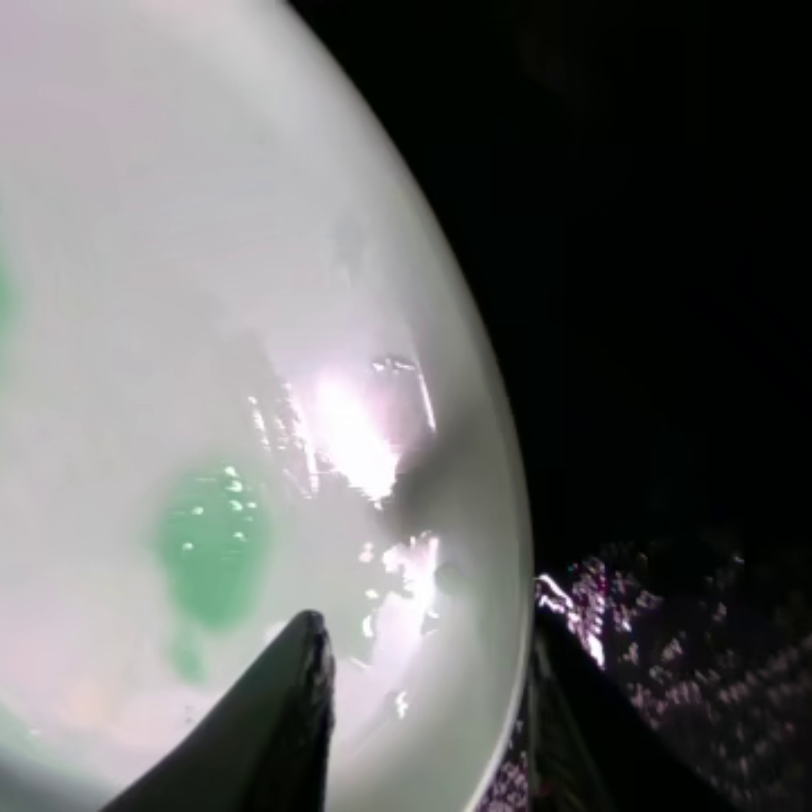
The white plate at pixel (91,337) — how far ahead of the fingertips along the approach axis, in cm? It's 3.5cm.
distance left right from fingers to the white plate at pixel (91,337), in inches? For the white plate at pixel (91,337): 2.0in to the left.
